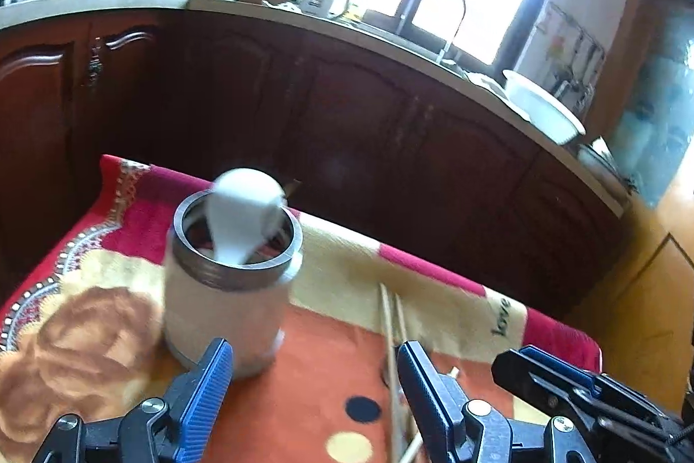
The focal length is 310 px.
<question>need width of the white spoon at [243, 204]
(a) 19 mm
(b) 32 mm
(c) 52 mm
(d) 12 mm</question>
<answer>(c) 52 mm</answer>
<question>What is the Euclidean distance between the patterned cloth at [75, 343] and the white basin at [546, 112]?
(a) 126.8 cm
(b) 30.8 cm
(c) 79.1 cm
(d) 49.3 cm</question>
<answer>(a) 126.8 cm</answer>
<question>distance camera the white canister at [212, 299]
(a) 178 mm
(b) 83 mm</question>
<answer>(a) 178 mm</answer>
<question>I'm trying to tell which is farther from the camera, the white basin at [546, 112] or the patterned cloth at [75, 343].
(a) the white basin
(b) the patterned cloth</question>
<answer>(a) the white basin</answer>
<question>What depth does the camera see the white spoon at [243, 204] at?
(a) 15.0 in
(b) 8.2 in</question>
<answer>(b) 8.2 in</answer>
